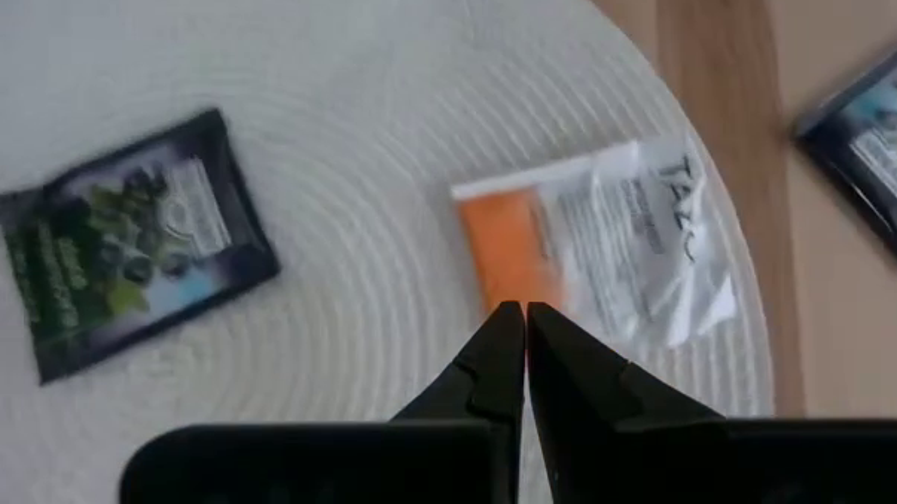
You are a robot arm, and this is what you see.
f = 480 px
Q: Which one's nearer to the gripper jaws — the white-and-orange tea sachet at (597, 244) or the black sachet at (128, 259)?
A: the white-and-orange tea sachet
